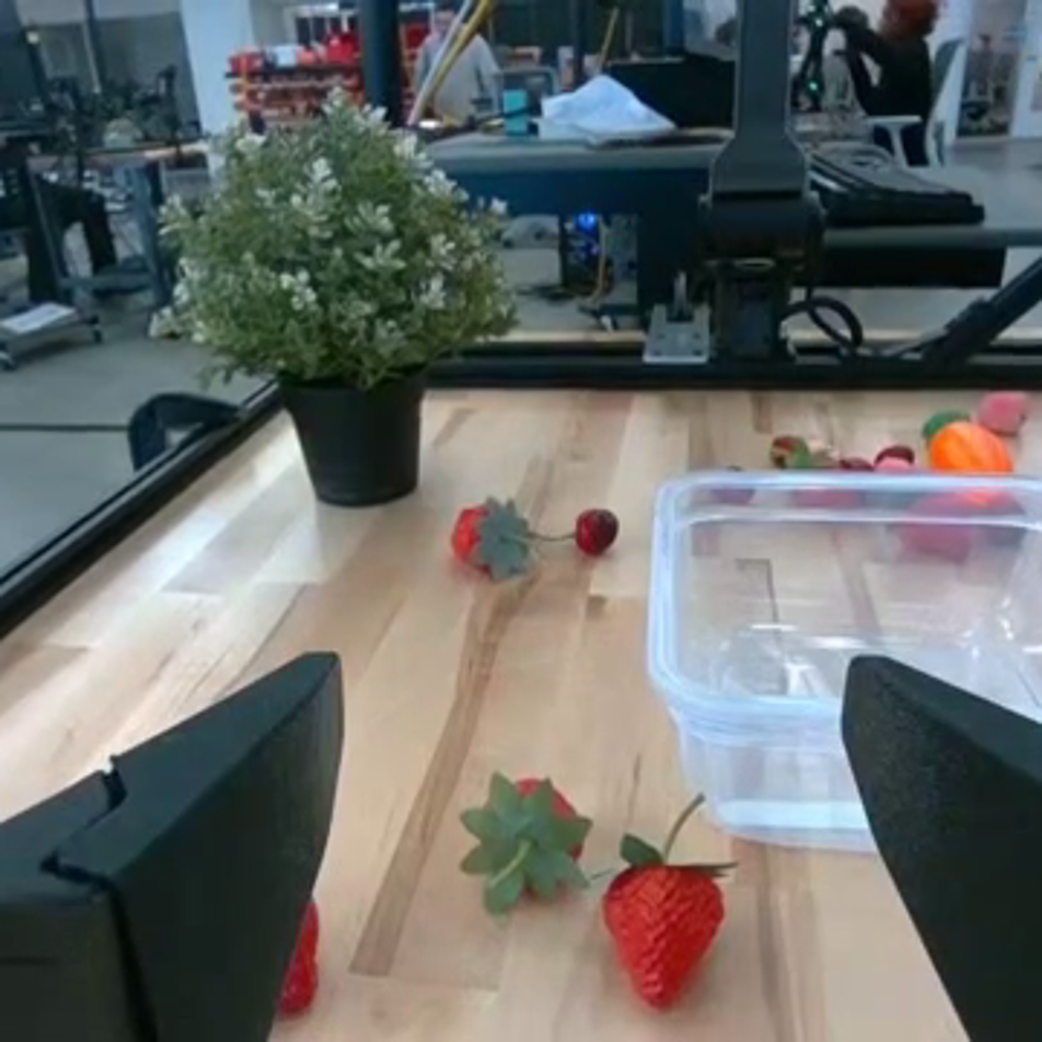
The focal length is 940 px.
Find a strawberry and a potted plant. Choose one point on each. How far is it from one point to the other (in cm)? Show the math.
Strawberry: at (661, 907), depth ~ 25.5 cm
Potted plant: at (340, 285), depth ~ 46.8 cm
Gap across the image ~ 25.8 cm
Depth gap = 46.8 - 25.5 = 21.3 cm
Distance = sqrt(gap across the image**2 + depth gap**2) = sqrt(25.8**2 + 21.3**2) = 33.5 cm
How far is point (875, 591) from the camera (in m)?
0.408
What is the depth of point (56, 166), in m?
3.453
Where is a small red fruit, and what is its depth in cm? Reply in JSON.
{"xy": [597, 525], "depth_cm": 47.8}
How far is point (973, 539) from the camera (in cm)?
38.8
